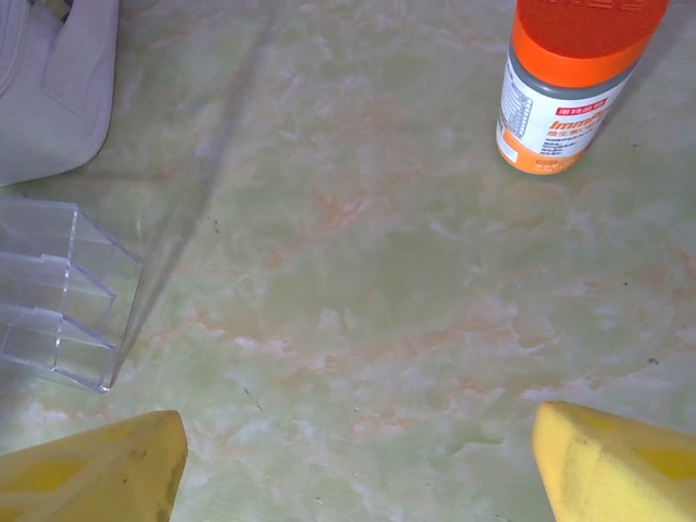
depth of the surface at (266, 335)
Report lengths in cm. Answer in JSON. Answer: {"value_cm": 27.5}
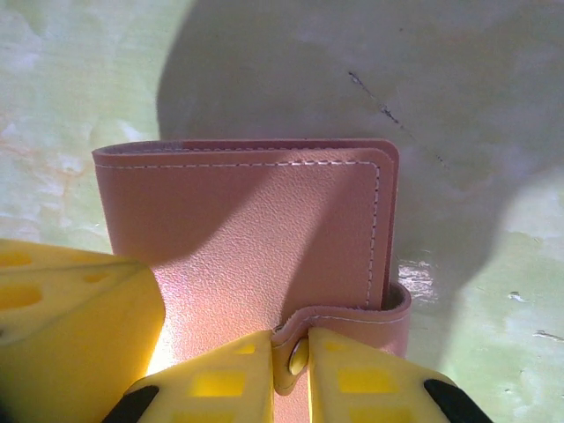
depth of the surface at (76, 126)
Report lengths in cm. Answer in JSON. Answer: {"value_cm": 10.1}
